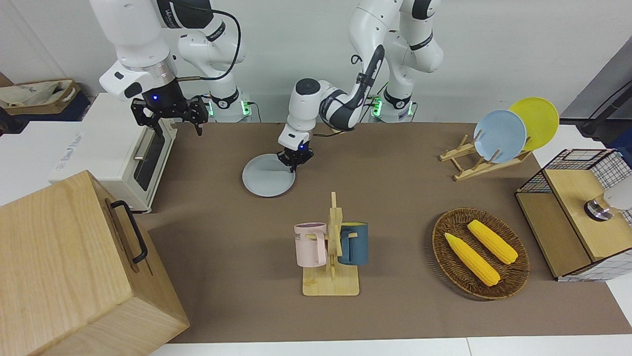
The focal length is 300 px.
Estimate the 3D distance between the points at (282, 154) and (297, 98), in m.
0.23
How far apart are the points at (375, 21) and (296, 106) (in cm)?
30.7
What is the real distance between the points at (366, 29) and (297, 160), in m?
0.46
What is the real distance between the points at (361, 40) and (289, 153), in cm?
40.8
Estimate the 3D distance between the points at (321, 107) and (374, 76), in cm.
17.4
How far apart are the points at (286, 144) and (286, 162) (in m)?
0.15
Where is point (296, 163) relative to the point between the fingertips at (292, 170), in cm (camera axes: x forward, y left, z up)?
-4.3, -1.7, 2.5
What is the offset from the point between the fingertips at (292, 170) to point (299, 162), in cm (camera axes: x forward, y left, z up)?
-3.5, -3.1, 2.9
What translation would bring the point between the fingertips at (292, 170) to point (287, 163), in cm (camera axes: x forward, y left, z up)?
-5.9, 1.2, 2.4
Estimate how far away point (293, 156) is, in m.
1.02
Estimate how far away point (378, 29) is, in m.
0.82
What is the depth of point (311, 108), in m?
0.85
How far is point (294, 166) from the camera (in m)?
1.08
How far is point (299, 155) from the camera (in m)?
1.02
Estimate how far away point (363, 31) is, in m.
0.82
